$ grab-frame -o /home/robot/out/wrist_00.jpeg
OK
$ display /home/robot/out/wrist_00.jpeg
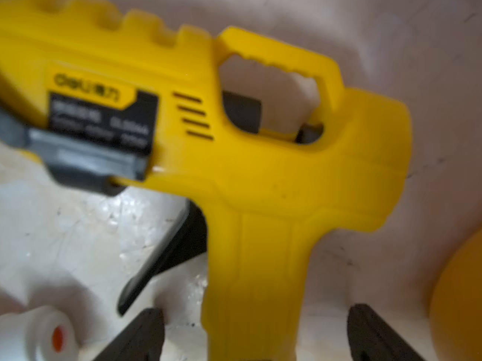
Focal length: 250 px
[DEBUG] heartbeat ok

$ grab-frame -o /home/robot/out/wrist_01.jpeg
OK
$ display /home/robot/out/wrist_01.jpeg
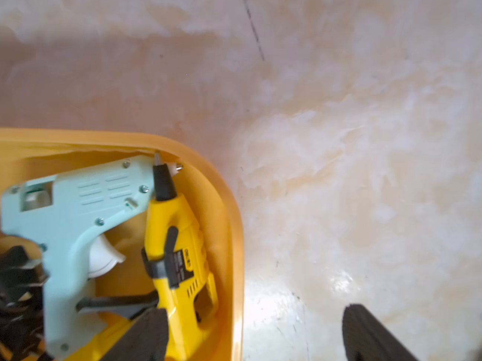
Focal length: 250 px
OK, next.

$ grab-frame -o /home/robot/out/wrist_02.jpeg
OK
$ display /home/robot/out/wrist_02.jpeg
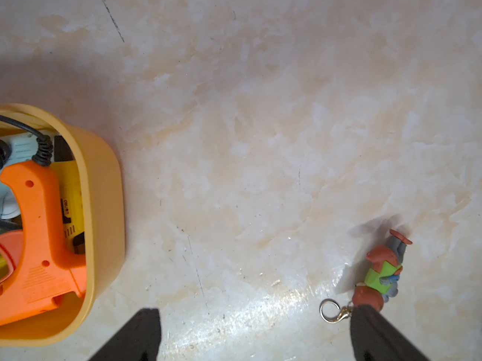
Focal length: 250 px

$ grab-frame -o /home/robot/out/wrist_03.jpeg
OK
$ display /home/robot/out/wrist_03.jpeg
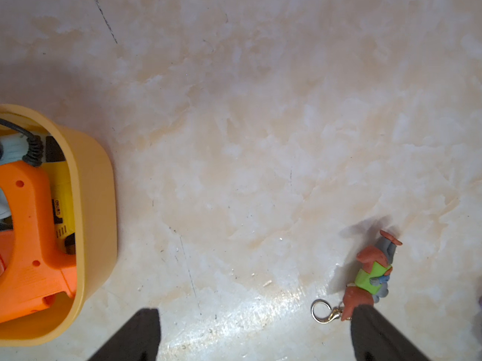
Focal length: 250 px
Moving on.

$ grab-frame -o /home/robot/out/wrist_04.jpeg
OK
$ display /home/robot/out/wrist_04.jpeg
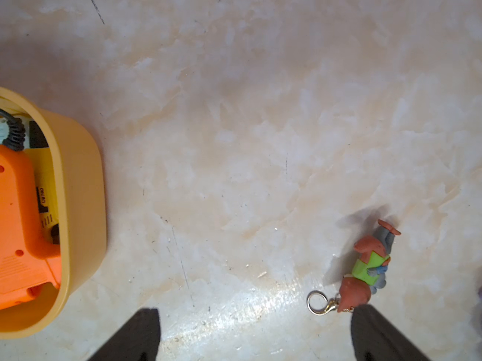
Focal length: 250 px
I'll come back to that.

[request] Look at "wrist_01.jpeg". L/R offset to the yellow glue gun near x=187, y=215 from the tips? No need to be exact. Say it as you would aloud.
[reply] left four centimetres
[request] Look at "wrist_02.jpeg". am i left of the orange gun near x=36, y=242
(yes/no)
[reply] no
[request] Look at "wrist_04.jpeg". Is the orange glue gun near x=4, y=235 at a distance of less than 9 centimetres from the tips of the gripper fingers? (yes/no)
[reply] no
